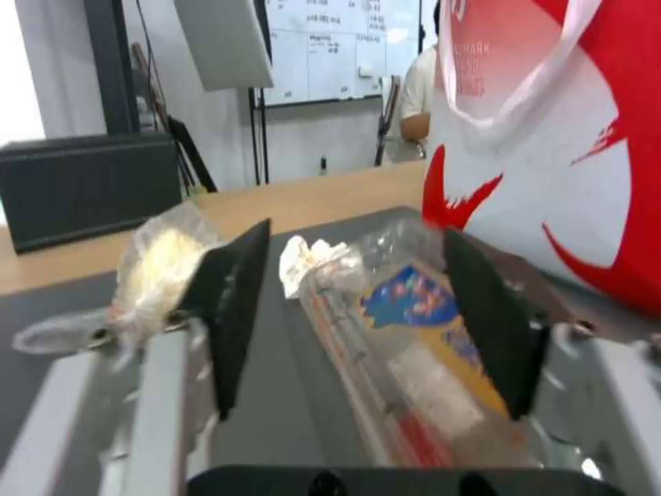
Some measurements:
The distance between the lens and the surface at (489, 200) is 0.32m.
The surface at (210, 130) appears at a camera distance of 2.54m.
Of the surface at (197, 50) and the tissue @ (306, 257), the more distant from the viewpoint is the surface at (197, 50).
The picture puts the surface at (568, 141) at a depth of 0.23m.
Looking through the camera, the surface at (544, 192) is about 0.26m away.
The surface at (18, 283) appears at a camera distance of 0.35m.
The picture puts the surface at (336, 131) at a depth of 3.05m.
